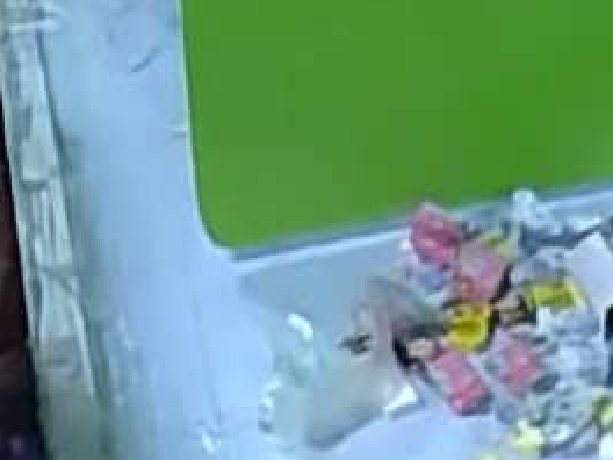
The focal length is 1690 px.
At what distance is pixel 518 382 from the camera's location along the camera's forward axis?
2.410ft

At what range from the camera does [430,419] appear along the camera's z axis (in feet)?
2.371

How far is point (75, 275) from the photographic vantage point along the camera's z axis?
81.3 centimetres

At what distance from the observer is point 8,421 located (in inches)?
60.22

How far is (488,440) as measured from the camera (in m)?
0.714

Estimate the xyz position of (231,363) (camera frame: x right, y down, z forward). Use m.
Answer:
(-0.033, 0.058, 0.742)

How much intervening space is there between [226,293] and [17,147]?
189 mm

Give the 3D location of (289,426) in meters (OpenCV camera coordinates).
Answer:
(-0.007, 0.082, 0.712)

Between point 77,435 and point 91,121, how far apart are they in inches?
9.36

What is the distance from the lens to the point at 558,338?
752mm

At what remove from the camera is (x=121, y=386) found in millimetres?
750

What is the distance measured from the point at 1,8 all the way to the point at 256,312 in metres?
0.318

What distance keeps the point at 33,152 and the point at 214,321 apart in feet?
0.619

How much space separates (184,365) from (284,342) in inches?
2.09

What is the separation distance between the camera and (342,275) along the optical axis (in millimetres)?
778

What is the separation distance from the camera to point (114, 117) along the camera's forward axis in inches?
36.16

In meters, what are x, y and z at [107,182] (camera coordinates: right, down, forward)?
(-0.103, -0.025, 0.874)
